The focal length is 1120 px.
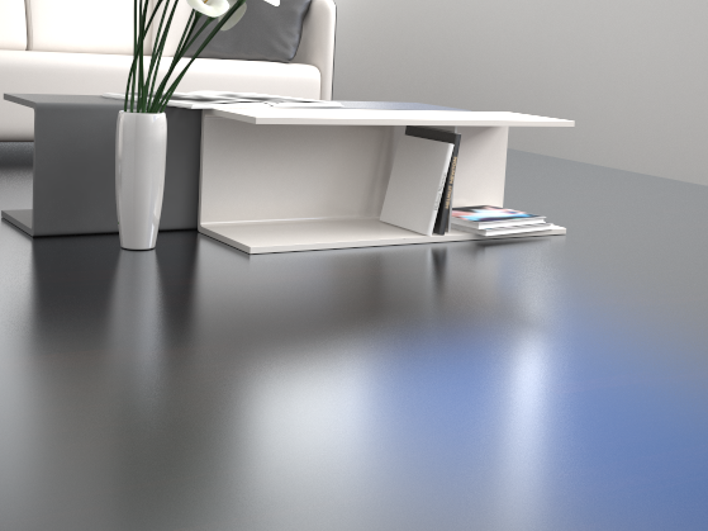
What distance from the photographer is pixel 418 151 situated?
9.57 feet

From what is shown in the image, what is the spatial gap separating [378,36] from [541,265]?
420 centimetres

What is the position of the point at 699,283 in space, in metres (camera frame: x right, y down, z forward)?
(0.79, 0.04, 2.52)

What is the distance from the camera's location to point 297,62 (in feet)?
15.9

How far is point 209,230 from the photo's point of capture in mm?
2761

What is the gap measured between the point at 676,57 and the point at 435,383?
10.6 feet

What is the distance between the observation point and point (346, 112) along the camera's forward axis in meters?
2.85

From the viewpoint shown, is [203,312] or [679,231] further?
[679,231]

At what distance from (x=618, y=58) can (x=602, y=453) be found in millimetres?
3648

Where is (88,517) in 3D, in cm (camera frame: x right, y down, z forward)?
(-27, 26, 119)

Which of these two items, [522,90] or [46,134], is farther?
[522,90]

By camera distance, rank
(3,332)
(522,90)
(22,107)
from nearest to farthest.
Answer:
(3,332), (22,107), (522,90)

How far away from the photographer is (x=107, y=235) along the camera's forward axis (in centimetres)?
272

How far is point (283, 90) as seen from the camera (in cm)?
458

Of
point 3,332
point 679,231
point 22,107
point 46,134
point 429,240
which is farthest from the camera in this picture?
point 22,107

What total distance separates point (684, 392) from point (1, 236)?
5.37ft

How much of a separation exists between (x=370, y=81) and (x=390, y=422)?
211 inches

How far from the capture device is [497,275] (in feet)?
8.15

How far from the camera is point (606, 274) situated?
2.56m

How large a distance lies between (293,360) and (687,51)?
3206 mm

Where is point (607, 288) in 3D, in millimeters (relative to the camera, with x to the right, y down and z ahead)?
(550, 49, 2413)

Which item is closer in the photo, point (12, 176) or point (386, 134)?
point (386, 134)

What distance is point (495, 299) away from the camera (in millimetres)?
2254
